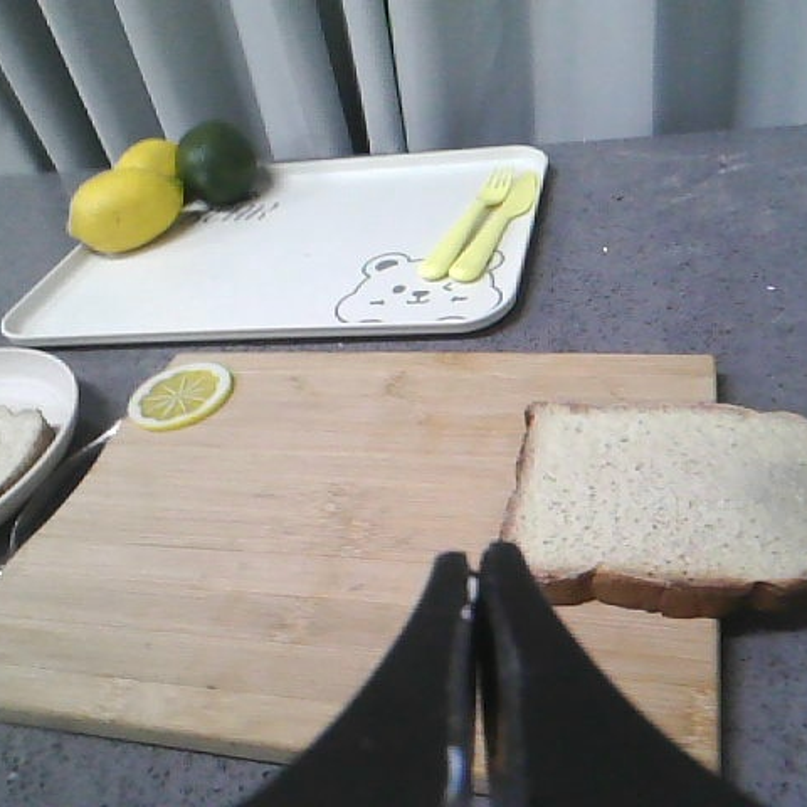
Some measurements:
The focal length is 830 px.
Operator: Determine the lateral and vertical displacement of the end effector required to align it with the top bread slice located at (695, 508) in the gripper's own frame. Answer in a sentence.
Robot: It's 3.4 inches right and 3.7 inches down.
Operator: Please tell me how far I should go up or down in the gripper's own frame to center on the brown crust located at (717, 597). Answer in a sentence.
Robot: Shift 4.4 inches down.
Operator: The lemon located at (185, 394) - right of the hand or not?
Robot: no
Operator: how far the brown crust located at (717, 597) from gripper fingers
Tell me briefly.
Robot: approx 8.6 inches
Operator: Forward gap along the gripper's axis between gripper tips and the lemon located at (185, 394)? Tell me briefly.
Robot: 13.6 inches from the fingertips.
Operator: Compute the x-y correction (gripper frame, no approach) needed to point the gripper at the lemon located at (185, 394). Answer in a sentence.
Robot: Go 6.7 inches left and 4.0 inches down.
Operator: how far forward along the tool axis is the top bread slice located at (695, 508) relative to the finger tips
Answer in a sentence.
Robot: It's 7.9 inches.
